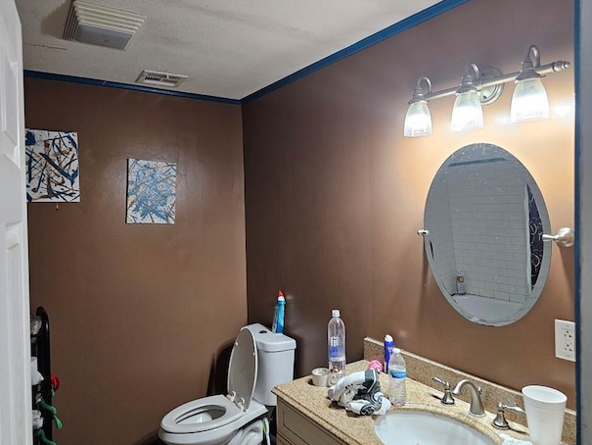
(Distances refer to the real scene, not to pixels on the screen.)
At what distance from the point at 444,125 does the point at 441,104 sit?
84 mm

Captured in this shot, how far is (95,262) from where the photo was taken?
2.57 metres

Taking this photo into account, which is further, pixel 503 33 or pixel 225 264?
pixel 225 264

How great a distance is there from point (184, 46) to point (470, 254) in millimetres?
1548

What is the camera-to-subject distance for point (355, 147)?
2.14m

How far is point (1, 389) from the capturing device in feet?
2.08

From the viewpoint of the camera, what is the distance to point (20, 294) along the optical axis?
878 millimetres

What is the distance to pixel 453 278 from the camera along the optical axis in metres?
1.70

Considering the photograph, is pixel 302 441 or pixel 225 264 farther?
pixel 225 264

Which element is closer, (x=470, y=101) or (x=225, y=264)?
(x=470, y=101)

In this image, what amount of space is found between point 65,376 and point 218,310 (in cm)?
95

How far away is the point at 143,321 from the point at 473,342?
192 centimetres

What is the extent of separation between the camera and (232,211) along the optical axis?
9.95 ft

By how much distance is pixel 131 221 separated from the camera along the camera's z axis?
8.77ft

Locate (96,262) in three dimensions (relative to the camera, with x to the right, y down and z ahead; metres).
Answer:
(-1.16, 0.23, 2.57)

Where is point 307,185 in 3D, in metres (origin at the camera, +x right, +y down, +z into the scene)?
(0.06, -0.20, 2.45)

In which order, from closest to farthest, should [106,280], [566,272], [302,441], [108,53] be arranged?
[566,272]
[302,441]
[108,53]
[106,280]

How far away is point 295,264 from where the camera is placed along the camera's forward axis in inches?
101

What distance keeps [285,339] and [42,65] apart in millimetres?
1930

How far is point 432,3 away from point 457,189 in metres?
0.71

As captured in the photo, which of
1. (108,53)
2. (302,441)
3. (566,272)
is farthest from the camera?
(108,53)

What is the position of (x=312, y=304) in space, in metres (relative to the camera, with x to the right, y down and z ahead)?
(0.09, 0.45, 2.44)

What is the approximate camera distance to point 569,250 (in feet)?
4.38
